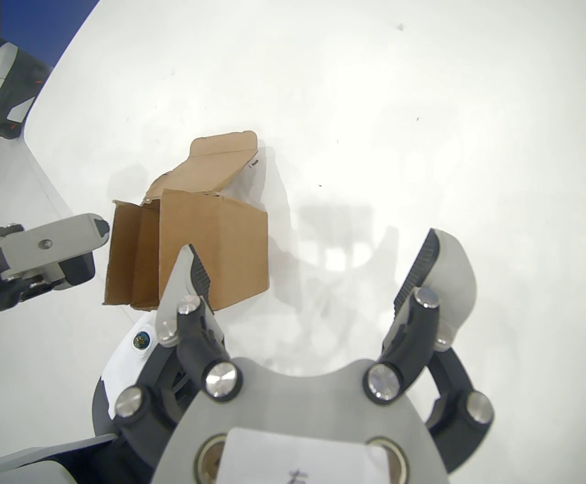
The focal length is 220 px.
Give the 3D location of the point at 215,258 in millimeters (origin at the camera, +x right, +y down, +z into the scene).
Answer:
(-59, 17, 152)

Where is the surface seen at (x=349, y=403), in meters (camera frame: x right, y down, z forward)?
(0.011, 0.040, 0.052)

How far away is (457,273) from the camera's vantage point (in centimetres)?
7.6

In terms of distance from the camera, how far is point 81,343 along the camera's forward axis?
3.680 ft

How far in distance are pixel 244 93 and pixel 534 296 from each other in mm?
340

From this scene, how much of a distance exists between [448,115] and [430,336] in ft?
0.705

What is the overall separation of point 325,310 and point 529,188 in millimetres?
204

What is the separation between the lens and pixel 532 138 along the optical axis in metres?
0.184

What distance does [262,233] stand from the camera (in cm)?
21.7

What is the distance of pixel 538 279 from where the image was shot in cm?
17.5

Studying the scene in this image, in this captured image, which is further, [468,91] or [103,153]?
[103,153]

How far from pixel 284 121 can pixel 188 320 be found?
8.61 inches

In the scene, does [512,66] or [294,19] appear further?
[294,19]

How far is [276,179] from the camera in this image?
23.1cm

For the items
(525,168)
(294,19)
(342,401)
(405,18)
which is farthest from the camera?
(294,19)

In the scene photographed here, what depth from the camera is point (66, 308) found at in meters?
1.171

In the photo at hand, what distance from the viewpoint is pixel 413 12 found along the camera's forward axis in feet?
0.700

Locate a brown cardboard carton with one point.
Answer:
(214,244)
